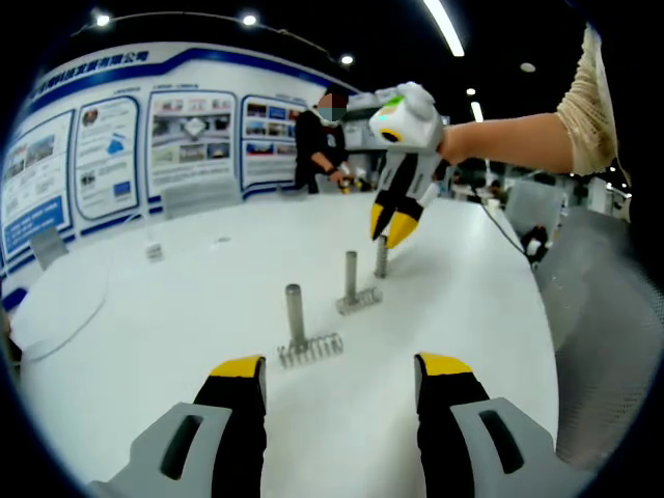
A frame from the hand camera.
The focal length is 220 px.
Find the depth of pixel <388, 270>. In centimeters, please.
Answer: 31.7
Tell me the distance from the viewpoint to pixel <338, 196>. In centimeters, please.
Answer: 124.2
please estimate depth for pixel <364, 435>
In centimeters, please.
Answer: 9.8
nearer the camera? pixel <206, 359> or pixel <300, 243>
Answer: pixel <206, 359>
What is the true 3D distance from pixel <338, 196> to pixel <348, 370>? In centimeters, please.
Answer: 117.0
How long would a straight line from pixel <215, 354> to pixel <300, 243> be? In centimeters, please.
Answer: 30.3
